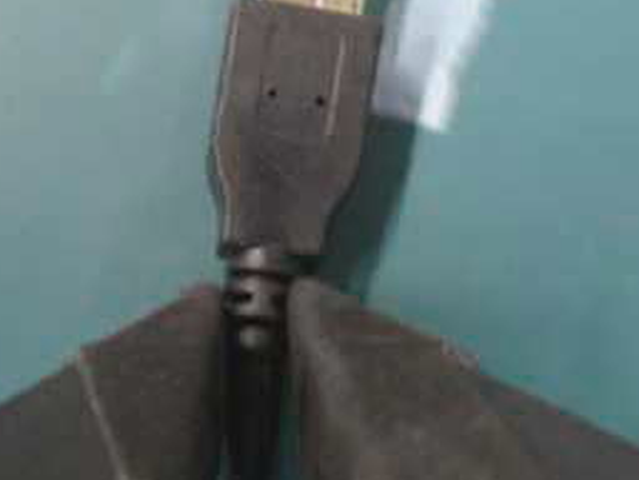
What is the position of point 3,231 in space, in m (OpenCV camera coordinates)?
(-0.031, -0.001, 0.157)

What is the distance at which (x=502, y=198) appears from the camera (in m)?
0.160

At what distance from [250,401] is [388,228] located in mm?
22

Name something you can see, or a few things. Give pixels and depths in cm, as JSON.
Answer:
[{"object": "plug", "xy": [293, 113], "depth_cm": 16.0}]

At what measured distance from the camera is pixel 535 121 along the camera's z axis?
6.40 inches

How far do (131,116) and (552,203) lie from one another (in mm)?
42

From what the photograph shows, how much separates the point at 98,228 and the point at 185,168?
0.034 ft

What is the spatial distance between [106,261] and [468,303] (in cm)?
3.5

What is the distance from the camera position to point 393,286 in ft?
0.525

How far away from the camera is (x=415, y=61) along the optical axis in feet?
0.537

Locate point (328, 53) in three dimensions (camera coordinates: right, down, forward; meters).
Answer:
(0.001, -0.018, 0.161)

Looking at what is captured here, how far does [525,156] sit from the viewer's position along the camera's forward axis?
161 mm

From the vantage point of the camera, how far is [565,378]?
155 millimetres

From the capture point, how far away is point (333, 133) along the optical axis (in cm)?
16.1

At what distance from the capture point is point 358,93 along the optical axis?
0.161 metres
